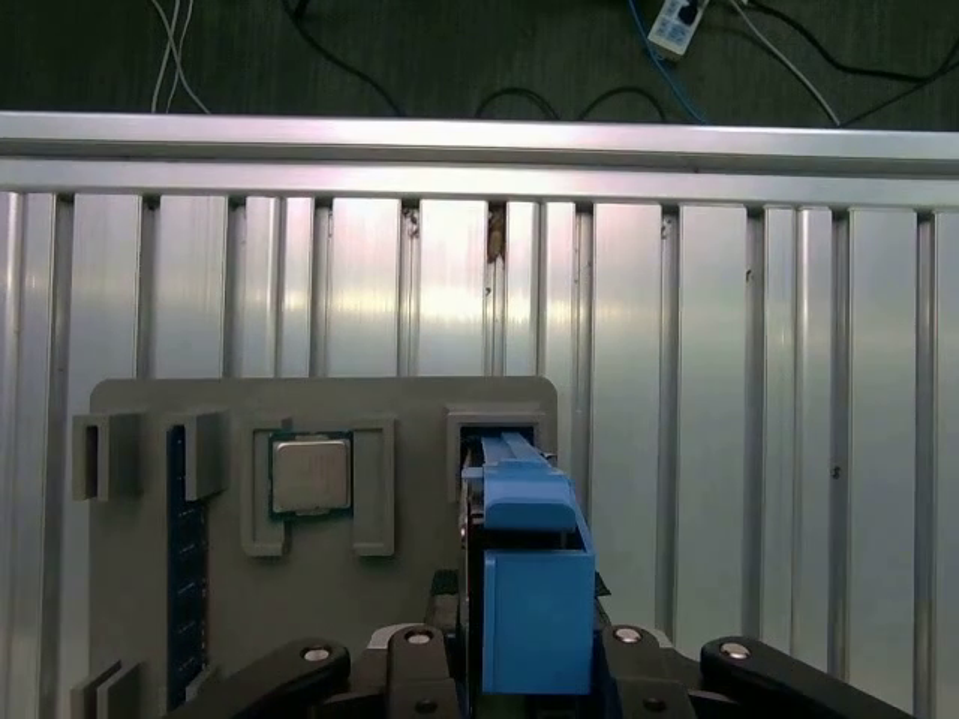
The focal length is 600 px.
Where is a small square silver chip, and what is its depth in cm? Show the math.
Position in the image: (310, 477)
Endpoints: (271, 475), (349, 475)
Span in the image = 349 - 271 = 78 px
True span ≈ 3.2 cm
Distance from the camera = focal length · true span / span in the image = 600 · 3.2 / 78 = 24.6 cm
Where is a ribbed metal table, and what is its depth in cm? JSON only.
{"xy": [719, 376], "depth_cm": 27.2}
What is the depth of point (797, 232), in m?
0.275
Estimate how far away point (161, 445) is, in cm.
25.9
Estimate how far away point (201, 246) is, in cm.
27.3
